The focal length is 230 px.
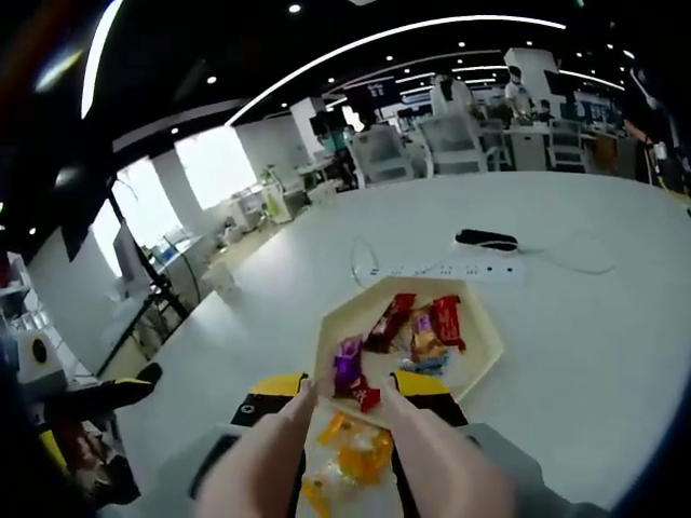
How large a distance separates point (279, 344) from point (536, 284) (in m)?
0.393

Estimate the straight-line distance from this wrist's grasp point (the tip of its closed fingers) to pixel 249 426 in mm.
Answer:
87

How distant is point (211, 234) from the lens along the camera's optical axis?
13.706 feet

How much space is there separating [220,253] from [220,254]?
6.8cm

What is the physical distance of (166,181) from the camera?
3.224 m

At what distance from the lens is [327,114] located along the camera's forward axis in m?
3.123

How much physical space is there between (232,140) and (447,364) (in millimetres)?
6016

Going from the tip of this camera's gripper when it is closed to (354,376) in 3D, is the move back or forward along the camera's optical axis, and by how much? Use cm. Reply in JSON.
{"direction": "forward", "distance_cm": 9.2}

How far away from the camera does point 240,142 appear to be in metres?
4.563

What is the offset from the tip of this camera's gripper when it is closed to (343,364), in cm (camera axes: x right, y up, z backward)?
(-1.8, -5.1, -10.7)

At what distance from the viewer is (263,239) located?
3.611 metres

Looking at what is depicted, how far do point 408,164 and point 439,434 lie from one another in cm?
197.0

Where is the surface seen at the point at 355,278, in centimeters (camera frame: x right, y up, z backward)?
(1.1, -2.1, -40.7)

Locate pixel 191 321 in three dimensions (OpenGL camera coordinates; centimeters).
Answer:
(-42.3, -14.4, -49.4)

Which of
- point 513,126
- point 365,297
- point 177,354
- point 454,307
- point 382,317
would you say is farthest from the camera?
point 513,126

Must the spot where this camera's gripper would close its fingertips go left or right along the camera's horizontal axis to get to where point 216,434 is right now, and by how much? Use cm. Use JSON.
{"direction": "left", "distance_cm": 5.0}

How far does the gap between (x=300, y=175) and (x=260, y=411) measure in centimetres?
372.2

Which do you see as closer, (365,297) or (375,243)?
(365,297)

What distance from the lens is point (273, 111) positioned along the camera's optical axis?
5.113 meters

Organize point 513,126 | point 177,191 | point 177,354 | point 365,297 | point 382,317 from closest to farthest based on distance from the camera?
point 382,317 → point 365,297 → point 177,354 → point 513,126 → point 177,191

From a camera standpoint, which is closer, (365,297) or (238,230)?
(365,297)

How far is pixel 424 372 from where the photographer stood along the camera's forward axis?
19.9 centimetres

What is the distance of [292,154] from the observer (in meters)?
5.831

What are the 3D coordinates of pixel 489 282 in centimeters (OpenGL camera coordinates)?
(20.1, -2.1, -28.5)

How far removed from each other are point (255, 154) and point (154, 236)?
10.463 feet

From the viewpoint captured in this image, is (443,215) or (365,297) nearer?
(365,297)

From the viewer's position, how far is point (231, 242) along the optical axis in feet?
13.713
